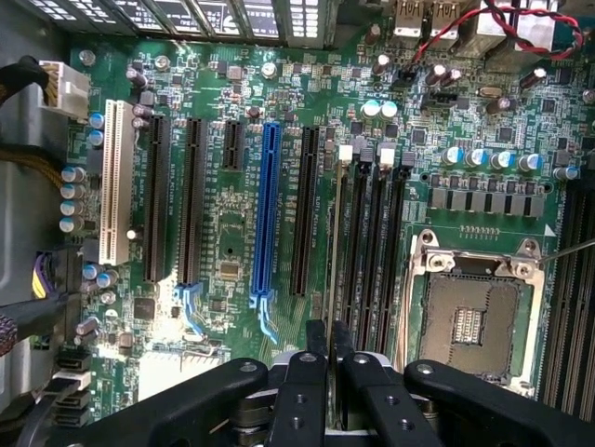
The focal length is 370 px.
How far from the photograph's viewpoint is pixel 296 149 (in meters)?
0.196

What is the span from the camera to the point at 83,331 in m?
0.195

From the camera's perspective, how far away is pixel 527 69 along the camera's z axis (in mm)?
188

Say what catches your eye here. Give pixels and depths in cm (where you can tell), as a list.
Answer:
- ram (335, 242)
- motherboard (229, 209): 20.0 cm

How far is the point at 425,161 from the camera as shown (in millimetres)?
195

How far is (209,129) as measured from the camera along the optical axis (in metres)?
0.197

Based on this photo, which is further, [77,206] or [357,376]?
[77,206]

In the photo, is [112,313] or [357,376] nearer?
[357,376]

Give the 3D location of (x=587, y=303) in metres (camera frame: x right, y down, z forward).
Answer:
(0.157, 0.041, 0.196)

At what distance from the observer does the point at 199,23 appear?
0.588 ft

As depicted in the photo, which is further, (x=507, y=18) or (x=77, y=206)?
(x=77, y=206)

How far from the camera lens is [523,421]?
7.8cm

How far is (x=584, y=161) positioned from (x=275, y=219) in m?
0.167

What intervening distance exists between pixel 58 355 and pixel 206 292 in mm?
91

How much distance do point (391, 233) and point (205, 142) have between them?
0.110 metres

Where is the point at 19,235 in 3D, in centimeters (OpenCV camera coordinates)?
(-13.8, 0.4, 18.1)

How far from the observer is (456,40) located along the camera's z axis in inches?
7.21

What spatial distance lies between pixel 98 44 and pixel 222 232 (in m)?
0.121
